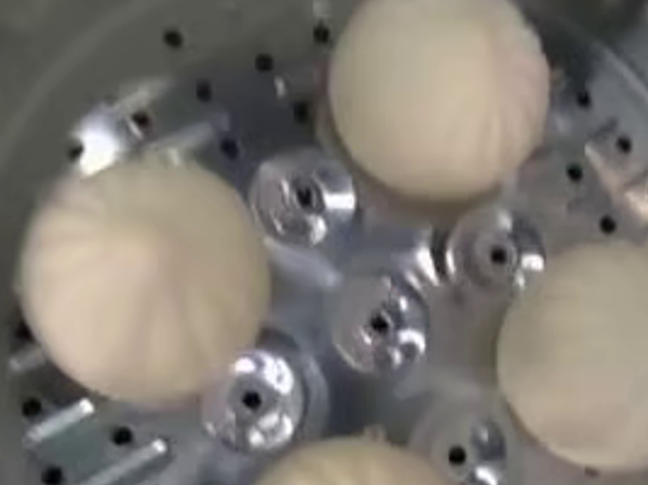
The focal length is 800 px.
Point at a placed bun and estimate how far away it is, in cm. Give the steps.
Pixel: (144, 250)
Edge pixels: (30, 323), (261, 241)
Apparent size = sqrt((261 - 30)**2 + (323 - 241)**2) = 245 px
Physical size ~ 7.4 cm
Distance from the camera = focal length * physical size / apparent size = 800 * 7.4 / 245 = 24.2 cm
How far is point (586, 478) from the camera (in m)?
0.274
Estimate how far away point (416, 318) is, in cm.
27.6
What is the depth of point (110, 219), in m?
0.228
